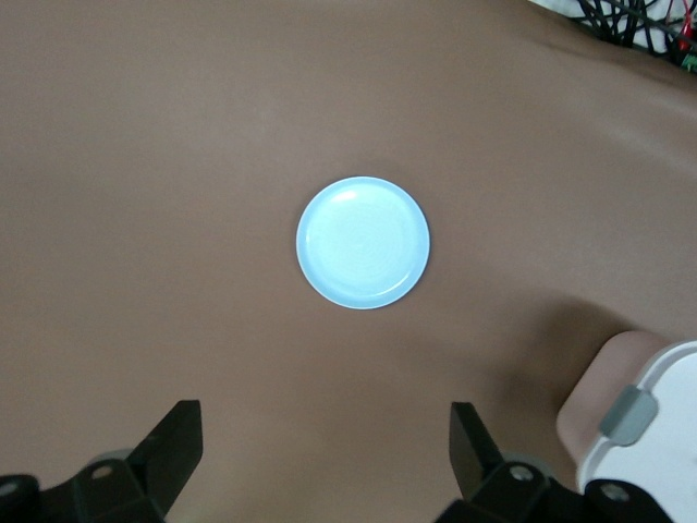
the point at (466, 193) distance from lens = 59.2 cm
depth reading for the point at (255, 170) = 60.9 cm
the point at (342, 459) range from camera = 65.3 cm
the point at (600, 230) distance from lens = 58.4 cm
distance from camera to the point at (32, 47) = 61.0 cm
